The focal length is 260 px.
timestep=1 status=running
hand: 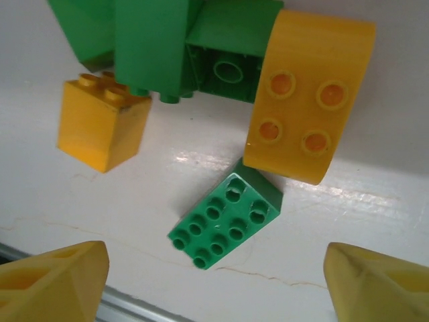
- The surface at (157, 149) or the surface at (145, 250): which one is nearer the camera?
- the surface at (157, 149)
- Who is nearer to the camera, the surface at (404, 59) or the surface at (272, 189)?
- the surface at (404, 59)
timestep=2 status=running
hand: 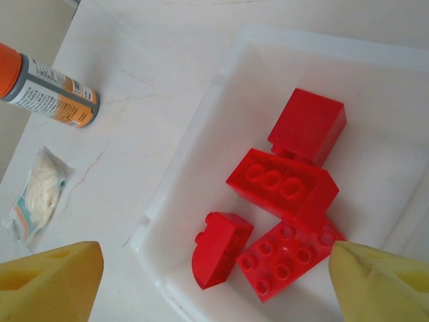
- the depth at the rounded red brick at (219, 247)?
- 6.7 inches
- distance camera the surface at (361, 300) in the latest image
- 3.0 inches
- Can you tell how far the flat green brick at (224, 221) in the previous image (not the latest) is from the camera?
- 5.5 inches
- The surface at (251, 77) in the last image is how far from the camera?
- 6.2 inches
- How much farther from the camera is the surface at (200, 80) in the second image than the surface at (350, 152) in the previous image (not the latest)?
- 5.0 inches
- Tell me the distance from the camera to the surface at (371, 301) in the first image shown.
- 2.7 inches
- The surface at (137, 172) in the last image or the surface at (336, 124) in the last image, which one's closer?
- the surface at (336, 124) in the last image
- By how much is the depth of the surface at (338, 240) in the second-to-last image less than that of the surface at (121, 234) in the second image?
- 4.6 inches
